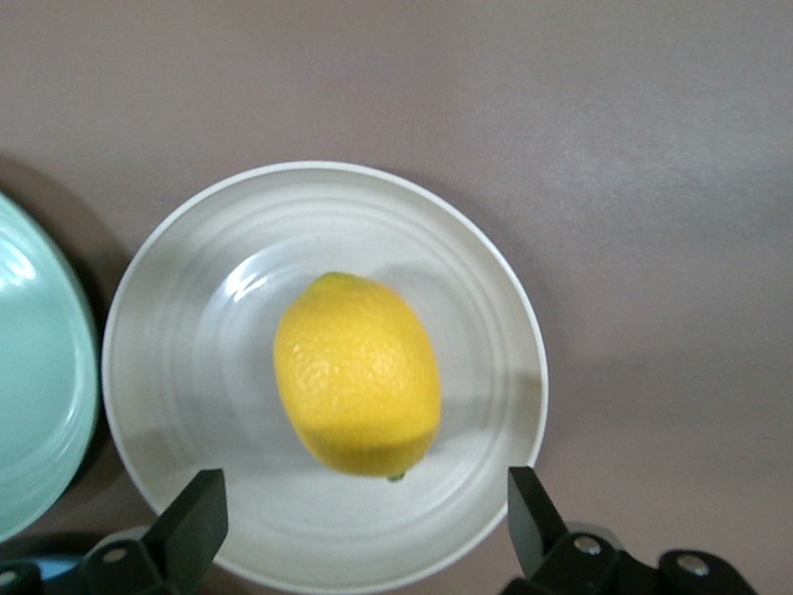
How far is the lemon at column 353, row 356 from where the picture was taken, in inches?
6 in
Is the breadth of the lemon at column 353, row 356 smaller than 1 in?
No
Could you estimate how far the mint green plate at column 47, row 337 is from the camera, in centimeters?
23 cm
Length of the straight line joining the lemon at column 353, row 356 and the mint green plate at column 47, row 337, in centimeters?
17 cm
